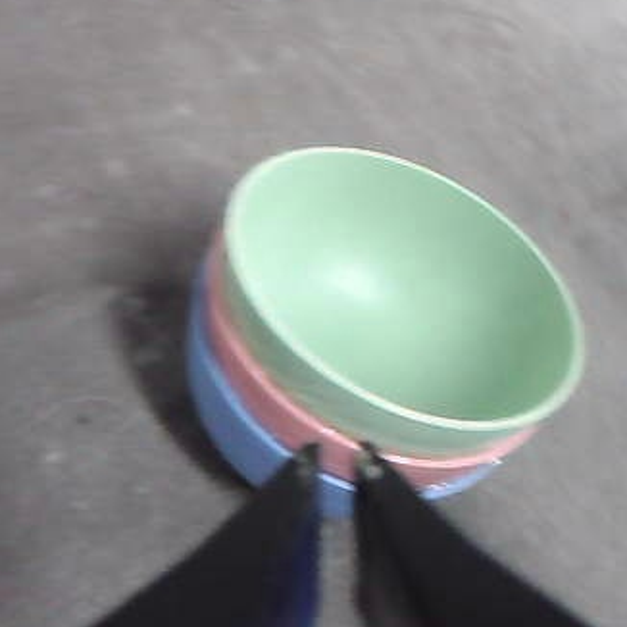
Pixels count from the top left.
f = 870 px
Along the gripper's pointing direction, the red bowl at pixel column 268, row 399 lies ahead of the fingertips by 6 in.
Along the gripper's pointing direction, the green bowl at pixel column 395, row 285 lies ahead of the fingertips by 11 in.
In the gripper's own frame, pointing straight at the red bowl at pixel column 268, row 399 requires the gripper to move down.
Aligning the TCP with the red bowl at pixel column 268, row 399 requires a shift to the left.
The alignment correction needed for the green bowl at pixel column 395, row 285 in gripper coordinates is 1 in right and 3 in down.
